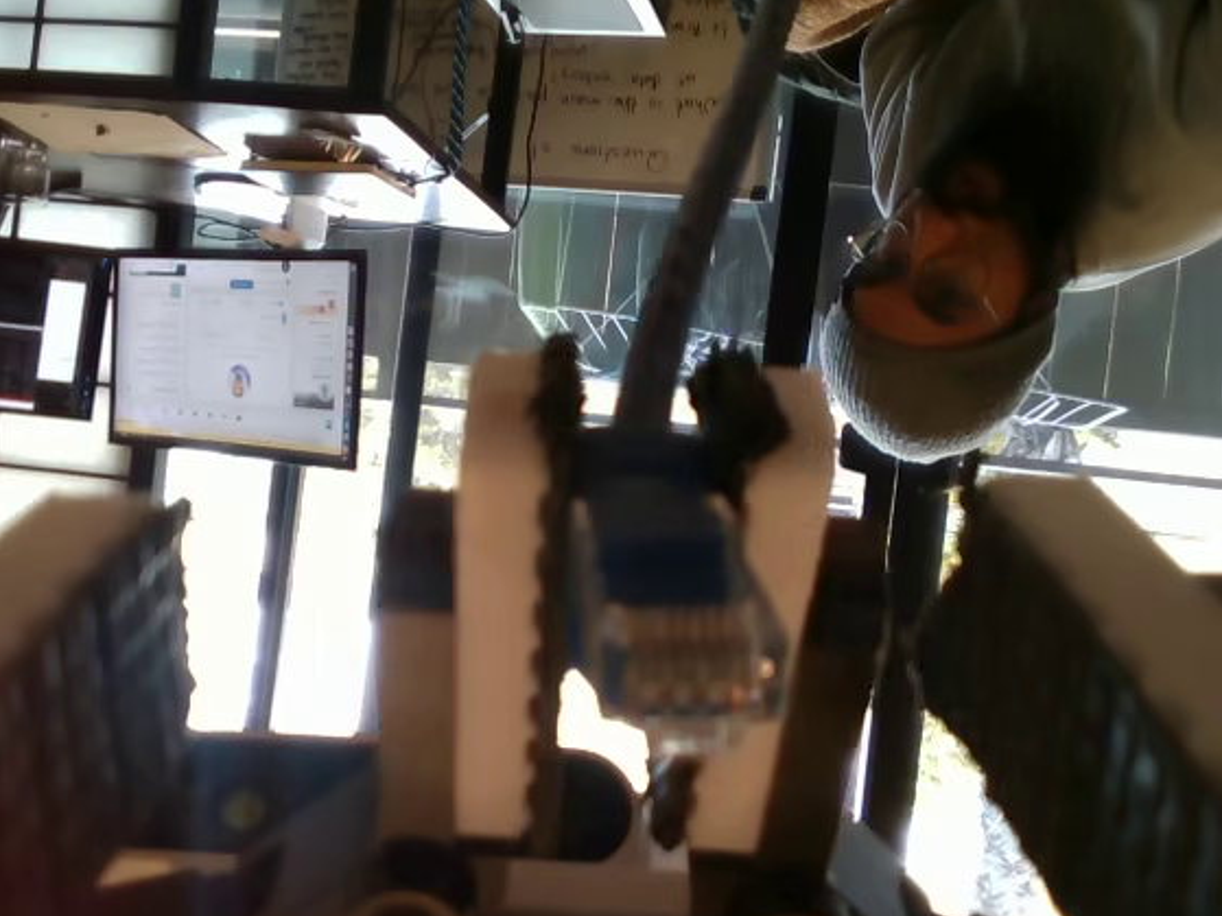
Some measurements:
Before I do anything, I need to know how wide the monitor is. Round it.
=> 1 ft
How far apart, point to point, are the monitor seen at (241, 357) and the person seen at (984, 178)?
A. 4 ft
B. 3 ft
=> A
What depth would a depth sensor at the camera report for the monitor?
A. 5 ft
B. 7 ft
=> B
